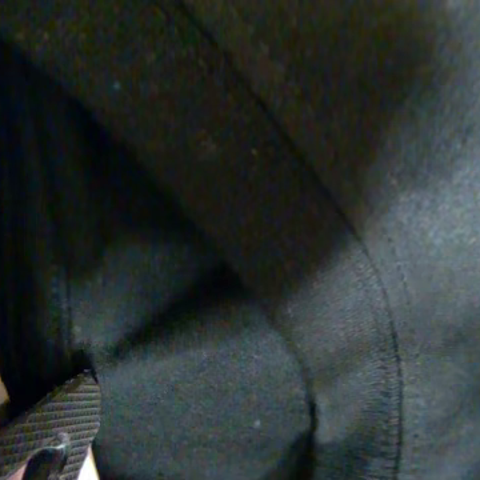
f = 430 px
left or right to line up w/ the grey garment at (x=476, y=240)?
right

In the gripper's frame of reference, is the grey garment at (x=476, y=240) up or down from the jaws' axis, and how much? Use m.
up 0.04

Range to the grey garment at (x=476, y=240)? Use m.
0.08

